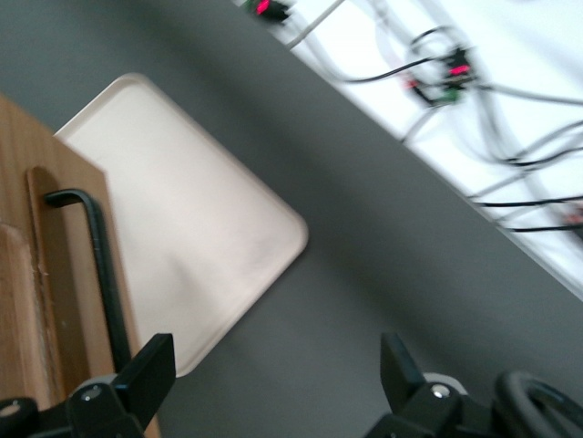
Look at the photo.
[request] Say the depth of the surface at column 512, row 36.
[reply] About 54.4 cm
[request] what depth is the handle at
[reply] About 20.6 cm
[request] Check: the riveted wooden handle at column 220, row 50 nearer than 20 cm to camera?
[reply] Not found
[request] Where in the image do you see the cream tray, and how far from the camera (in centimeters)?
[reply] column 181, row 209, 49.8 cm
